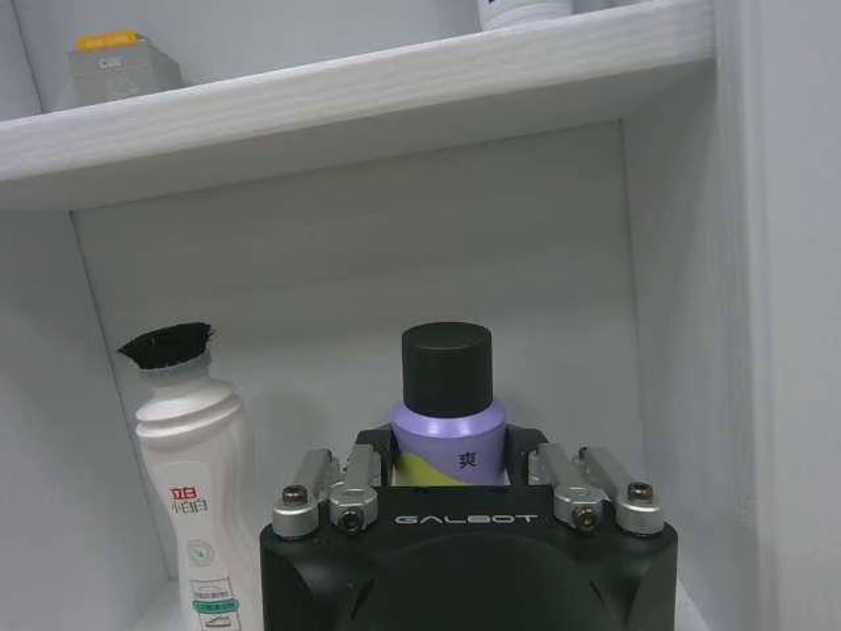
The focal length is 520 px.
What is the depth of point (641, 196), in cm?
21.5
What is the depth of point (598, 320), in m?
0.247
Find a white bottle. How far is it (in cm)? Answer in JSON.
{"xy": [195, 480], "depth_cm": 19.1}
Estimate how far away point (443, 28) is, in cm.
22.3
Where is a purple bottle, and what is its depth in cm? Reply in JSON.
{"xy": [450, 441], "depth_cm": 18.8}
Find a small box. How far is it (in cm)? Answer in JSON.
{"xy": [112, 59], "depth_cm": 20.1}
